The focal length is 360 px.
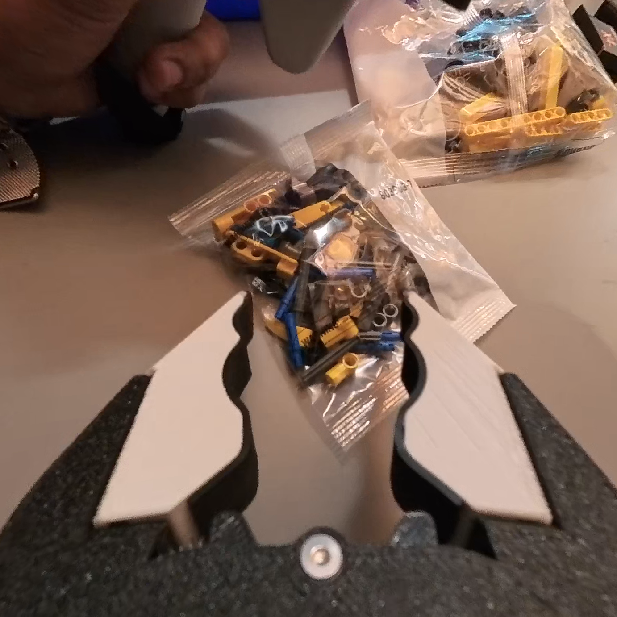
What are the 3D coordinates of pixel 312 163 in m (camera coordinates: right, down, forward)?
(0.003, -0.077, 0.199)

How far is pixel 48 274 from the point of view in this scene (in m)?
0.170

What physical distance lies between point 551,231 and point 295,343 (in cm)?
18.6

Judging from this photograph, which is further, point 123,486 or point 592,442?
point 592,442

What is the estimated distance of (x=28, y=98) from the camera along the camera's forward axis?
175 mm

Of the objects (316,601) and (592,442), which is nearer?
(316,601)

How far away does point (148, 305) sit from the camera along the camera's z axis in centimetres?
16.9

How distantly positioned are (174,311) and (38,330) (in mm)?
53

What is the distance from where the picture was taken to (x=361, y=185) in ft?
0.603

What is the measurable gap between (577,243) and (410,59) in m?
0.165

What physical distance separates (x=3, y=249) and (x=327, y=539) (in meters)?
0.190

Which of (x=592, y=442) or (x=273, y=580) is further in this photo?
(x=592, y=442)

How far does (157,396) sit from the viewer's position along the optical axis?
0.086 metres

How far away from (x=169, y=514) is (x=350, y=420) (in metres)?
0.105

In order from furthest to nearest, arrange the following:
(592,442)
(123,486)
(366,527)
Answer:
(592,442) → (366,527) → (123,486)

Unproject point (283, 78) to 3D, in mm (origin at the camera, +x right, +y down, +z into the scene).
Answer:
(-16, -153, 254)

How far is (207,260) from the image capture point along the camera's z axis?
0.184 m

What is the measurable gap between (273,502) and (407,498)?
82 mm

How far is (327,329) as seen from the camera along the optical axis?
158mm

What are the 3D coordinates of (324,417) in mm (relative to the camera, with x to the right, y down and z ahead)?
(7, 48, 154)

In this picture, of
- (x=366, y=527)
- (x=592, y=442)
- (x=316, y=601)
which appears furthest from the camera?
(x=592, y=442)

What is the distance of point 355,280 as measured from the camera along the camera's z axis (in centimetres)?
16.4

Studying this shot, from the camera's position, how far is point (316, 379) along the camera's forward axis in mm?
161
